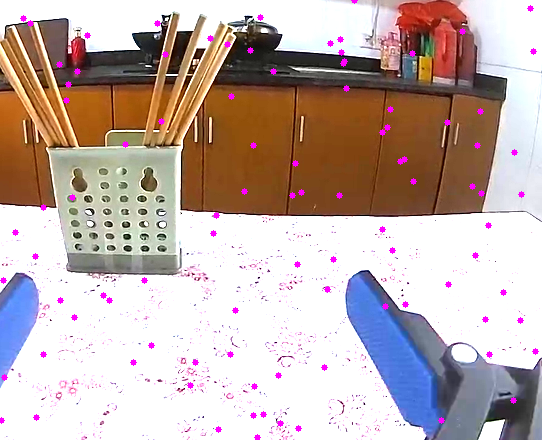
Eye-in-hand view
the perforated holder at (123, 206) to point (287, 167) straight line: 129.1 cm
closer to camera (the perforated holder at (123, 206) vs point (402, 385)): Point (402, 385)
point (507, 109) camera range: 162.4 cm
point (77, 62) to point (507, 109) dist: 231.8 cm
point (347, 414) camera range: 24.6 cm
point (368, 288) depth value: 11.0 cm
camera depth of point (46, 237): 41.1 cm
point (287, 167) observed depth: 160.0 cm
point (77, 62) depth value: 166.1 cm
